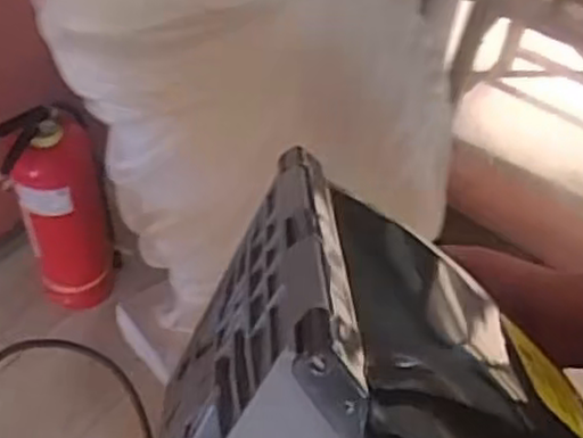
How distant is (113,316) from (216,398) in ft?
4.116

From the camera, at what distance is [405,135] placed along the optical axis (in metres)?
0.988

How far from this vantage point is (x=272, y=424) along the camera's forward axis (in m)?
0.299

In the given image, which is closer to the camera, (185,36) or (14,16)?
(185,36)

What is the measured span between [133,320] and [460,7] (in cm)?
88.3

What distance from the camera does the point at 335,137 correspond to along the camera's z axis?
3.148 feet

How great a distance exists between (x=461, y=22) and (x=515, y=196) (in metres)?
0.390

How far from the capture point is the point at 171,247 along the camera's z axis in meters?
1.256

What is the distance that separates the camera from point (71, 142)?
1294mm

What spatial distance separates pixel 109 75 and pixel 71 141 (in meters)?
0.482

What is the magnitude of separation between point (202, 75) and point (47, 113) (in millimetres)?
497

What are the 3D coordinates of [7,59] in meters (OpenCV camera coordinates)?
(-0.459, -0.257, 1.351)

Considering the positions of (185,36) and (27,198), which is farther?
(27,198)

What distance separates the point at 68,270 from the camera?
1.469 m

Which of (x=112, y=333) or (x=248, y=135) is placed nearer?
(x=248, y=135)

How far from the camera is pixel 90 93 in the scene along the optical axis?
86.8 cm

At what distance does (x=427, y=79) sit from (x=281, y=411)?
0.738m

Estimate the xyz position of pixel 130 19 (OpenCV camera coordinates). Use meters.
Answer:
(-0.161, -0.198, 0.835)

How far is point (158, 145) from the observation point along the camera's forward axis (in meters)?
0.965

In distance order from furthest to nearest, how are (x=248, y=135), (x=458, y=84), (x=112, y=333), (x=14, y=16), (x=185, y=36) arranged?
(x=458, y=84), (x=112, y=333), (x=14, y=16), (x=248, y=135), (x=185, y=36)

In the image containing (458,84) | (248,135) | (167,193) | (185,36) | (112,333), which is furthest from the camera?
(458,84)

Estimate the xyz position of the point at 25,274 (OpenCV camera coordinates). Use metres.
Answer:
(-0.501, 0.105, 1.564)

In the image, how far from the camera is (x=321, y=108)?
3.067 ft
